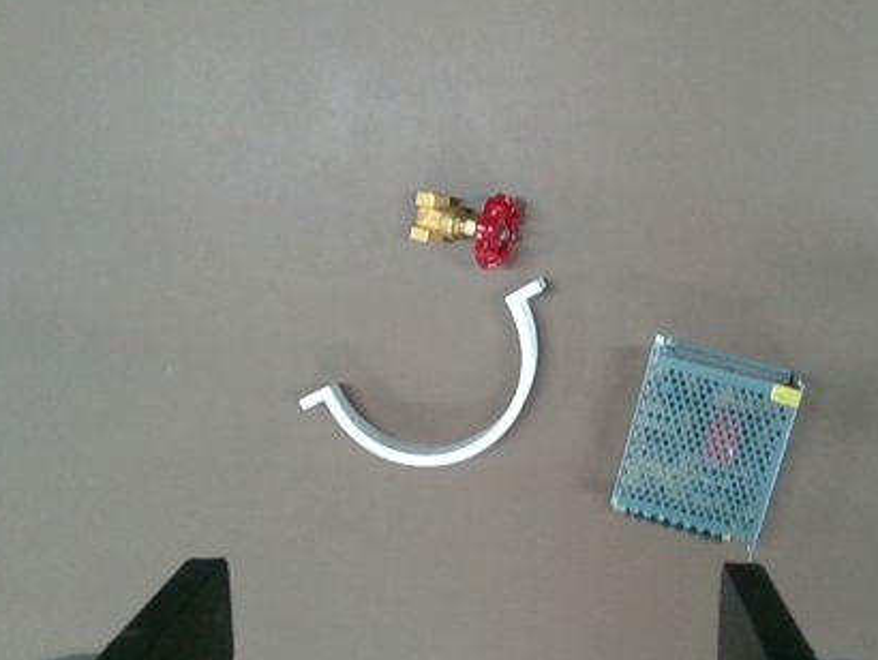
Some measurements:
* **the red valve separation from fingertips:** 41 cm
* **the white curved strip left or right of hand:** left
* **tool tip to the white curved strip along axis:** 43 cm
